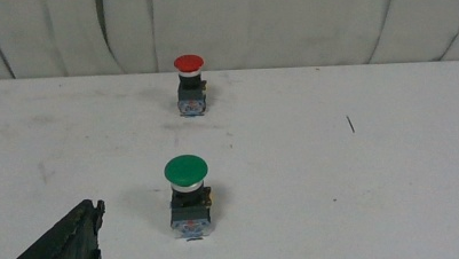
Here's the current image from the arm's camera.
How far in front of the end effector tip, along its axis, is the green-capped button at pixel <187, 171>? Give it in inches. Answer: 9.4 in
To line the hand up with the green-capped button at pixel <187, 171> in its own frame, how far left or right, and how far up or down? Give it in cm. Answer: 4.7 cm to the left, then 18.5 cm down
